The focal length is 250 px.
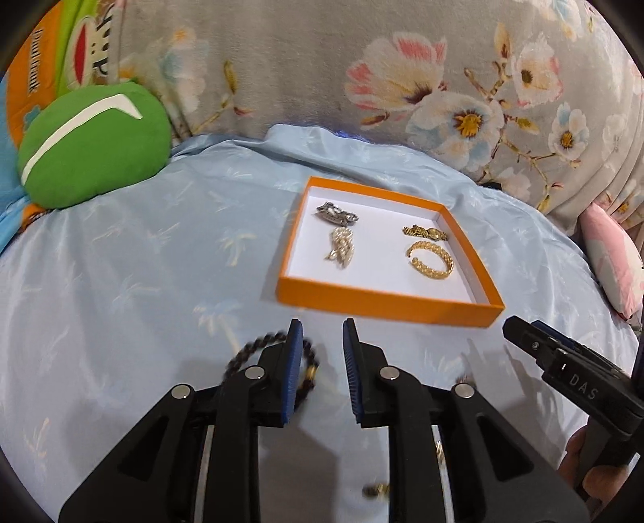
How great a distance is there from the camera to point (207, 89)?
360 mm

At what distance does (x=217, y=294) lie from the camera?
185 millimetres

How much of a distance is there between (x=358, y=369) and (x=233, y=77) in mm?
497

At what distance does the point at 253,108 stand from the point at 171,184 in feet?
0.738

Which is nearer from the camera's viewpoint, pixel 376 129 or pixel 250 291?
pixel 250 291

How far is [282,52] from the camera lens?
1.035 feet

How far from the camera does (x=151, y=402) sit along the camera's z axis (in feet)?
0.344

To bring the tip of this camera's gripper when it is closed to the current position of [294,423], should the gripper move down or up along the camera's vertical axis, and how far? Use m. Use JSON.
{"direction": "down", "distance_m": 0.059}

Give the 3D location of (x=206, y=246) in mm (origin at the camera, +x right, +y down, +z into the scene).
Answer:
(-114, -14, 226)

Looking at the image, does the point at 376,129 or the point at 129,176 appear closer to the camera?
the point at 129,176

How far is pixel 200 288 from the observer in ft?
0.609

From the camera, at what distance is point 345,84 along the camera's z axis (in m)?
0.363

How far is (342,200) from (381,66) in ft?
0.876

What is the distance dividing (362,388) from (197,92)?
0.539 metres

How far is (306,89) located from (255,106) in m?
0.102

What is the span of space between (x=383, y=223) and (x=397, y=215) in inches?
1.64

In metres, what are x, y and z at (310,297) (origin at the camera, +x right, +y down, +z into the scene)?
(-0.008, 0.027, 0.182)

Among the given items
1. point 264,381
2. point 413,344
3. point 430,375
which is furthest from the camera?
point 413,344

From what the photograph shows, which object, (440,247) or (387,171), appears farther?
(387,171)

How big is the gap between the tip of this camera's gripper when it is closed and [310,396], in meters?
0.049

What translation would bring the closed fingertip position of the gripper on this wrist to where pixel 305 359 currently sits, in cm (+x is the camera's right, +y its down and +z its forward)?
(-1.1, 3.1, 2.5)

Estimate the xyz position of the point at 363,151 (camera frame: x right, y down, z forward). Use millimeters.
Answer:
(75, -197, 409)

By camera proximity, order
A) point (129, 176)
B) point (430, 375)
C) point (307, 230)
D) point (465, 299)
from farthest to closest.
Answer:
point (129, 176)
point (307, 230)
point (465, 299)
point (430, 375)

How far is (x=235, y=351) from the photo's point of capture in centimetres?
15.0

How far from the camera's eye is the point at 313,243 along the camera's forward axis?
25.9 centimetres

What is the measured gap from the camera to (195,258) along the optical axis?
0.211 m

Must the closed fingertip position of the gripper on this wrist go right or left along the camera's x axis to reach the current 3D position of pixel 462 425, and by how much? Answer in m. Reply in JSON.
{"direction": "right", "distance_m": 0.039}
